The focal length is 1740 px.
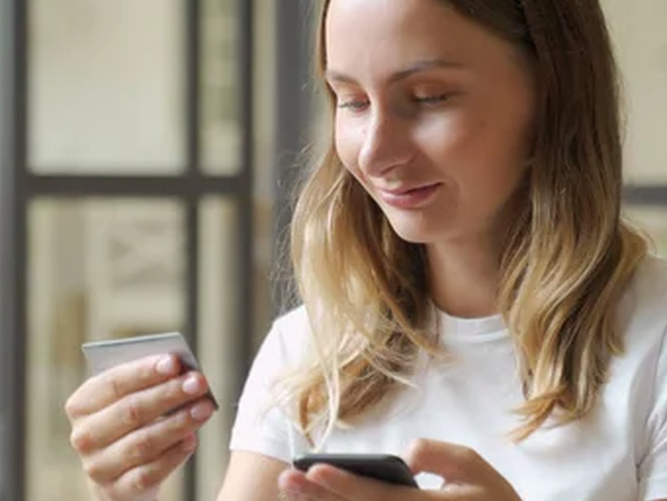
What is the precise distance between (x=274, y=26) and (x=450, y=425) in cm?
124

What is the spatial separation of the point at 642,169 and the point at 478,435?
1257 millimetres

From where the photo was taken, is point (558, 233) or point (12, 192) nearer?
point (558, 233)

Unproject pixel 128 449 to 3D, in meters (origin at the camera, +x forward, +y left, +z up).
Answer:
(1.33, 0.16, -0.15)

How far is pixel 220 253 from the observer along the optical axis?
2660 mm

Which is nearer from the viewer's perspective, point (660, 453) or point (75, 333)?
point (660, 453)

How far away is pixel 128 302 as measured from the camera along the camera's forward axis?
2726 millimetres

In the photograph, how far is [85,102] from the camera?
258 cm

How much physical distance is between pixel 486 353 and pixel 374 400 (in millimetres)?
104

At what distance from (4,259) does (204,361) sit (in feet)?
1.12

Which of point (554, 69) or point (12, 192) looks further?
point (12, 192)

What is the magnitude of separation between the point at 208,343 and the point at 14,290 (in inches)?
12.5

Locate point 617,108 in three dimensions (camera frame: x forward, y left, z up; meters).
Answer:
(1.46, -0.24, 0.12)

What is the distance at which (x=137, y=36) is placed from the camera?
2609 millimetres

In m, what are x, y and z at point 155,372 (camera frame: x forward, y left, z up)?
(1.32, 0.13, -0.09)

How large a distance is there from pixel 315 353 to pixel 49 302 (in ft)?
3.74

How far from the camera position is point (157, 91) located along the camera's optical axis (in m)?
2.62

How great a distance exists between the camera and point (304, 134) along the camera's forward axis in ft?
8.36

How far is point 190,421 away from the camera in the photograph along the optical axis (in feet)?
4.30

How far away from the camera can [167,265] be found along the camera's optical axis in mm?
2683

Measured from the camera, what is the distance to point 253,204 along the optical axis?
2.64 m
